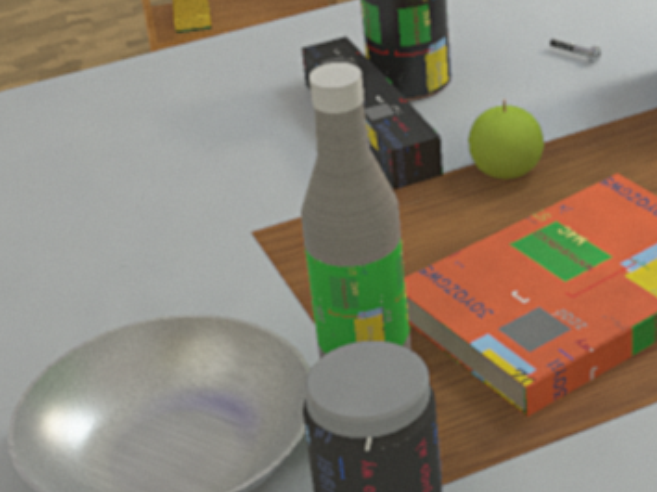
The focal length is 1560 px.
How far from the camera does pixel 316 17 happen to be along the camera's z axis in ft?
4.901

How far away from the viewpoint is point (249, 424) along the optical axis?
1013 mm

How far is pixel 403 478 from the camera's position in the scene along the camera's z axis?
0.882 m

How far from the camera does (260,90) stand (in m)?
1.386

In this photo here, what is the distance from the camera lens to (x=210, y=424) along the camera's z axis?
3.341 feet

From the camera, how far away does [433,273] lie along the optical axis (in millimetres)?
1091

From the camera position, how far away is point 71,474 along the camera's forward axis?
98.4 cm

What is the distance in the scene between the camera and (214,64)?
143.4cm
